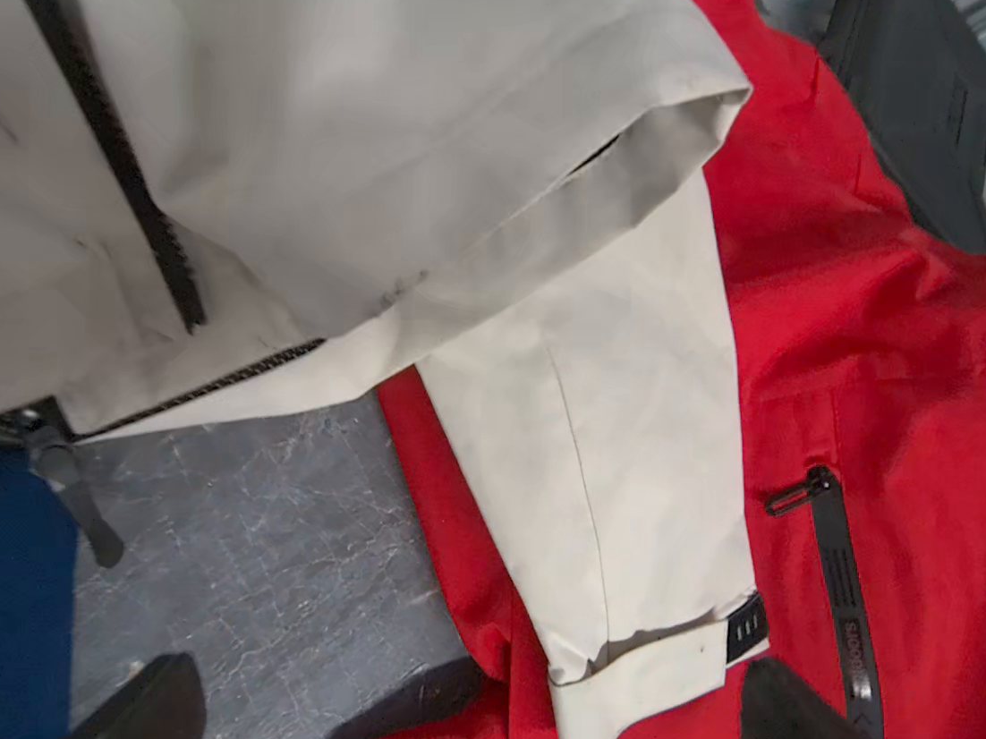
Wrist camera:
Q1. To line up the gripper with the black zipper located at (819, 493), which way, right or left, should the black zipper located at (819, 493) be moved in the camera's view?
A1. Left.

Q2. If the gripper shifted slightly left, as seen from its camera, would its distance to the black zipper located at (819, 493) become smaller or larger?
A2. Larger.

